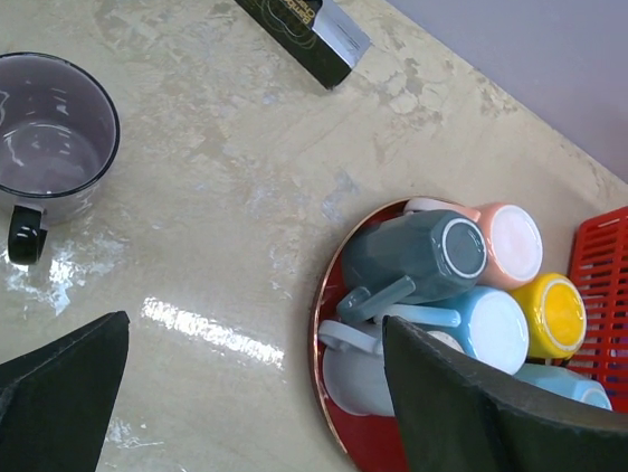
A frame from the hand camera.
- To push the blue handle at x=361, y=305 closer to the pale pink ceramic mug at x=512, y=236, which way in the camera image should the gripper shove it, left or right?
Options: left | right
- right
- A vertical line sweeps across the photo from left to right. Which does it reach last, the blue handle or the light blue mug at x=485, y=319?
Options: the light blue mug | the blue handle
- the light blue mug
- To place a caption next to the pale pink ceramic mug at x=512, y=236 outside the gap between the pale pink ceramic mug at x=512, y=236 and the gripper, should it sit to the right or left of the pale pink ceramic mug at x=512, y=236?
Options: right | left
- right
